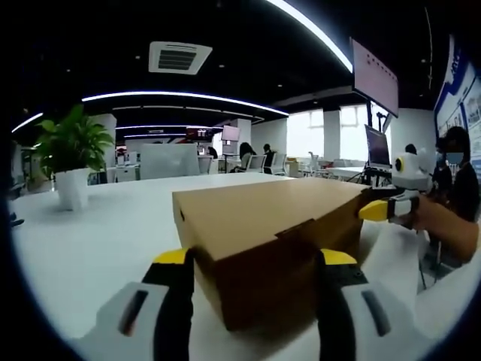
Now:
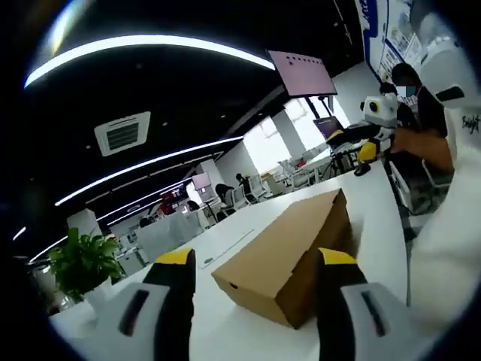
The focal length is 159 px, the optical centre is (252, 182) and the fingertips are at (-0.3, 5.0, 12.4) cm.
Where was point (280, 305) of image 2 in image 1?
[216, 284]
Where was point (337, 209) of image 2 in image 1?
[348, 211]
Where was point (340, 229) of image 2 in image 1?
[348, 232]
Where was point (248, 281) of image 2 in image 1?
[203, 220]
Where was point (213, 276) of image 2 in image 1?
[173, 196]
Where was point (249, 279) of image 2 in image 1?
[206, 218]
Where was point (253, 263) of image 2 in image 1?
[224, 204]
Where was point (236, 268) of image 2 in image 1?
[203, 200]
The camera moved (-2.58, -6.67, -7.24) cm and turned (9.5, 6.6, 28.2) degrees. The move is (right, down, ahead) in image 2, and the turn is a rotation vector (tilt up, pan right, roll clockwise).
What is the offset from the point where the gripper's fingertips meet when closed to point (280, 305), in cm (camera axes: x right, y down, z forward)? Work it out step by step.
Same point in image 1: (216, 284)
Lens distortion: too large to triangulate
Depth ≈ 13.5 cm
Right of the camera ≈ 3.2 cm
Down from the camera ≈ 13.7 cm
Offset = (right, down, depth) - fingertips = (3.2, 13.7, 13.5) - (-0.3, 5.0, 12.4) = (3.5, 8.7, 1.1) cm
Between the fingers? no
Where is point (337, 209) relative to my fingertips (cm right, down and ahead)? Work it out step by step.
Same point in image 1: (348, 211)
Lens distortion: too large to triangulate
Depth ≈ 29.1 cm
Right of the camera ≈ 17.6 cm
Down from the camera ≈ 5.6 cm
Offset = (right, down, depth) - fingertips = (17.6, 5.6, 29.1) - (-0.3, 5.0, 12.4) = (17.9, 0.6, 16.7) cm
Between the fingers? no
